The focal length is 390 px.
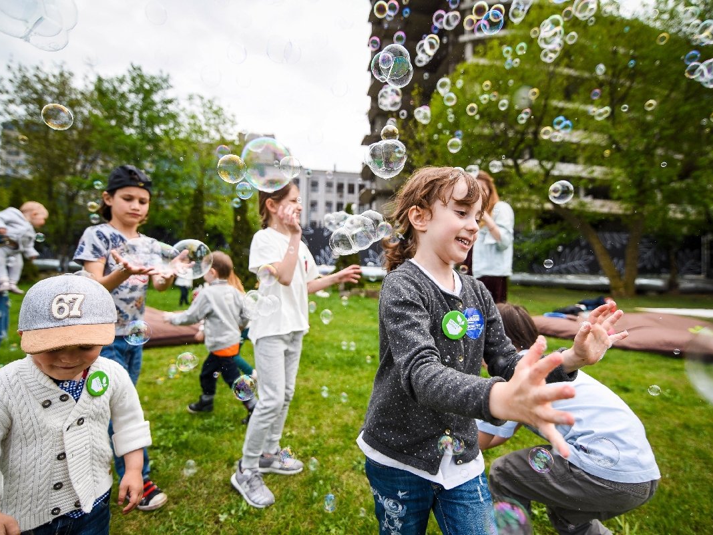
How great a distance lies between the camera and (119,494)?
1629mm

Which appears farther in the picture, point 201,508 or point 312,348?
point 312,348

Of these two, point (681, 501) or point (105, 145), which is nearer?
point (681, 501)

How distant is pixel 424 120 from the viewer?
4.44 metres

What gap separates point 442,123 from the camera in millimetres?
18087

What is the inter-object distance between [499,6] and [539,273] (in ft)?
70.2

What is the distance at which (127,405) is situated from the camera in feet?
6.26

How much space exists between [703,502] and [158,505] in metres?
3.83

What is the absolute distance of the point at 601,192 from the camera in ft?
77.2

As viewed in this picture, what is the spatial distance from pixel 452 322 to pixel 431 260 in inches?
11.3

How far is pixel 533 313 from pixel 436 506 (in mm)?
8302

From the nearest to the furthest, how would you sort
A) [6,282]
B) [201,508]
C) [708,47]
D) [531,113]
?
[201,508], [6,282], [708,47], [531,113]

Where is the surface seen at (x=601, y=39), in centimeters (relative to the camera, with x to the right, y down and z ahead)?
(918, -850, 1411)

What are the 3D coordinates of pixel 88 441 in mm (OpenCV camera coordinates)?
(-1155, 749, 1708)

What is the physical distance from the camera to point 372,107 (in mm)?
42460

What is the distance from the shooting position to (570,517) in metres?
2.02

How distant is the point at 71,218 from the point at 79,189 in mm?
1640

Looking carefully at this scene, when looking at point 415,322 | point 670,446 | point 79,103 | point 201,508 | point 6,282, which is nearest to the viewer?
point 415,322

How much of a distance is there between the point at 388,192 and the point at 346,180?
31737mm

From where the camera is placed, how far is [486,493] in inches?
60.0

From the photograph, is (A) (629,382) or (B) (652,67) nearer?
(A) (629,382)

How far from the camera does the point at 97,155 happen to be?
20935 millimetres

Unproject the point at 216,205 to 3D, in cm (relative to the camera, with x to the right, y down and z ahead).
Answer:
(-892, -398, 2505)
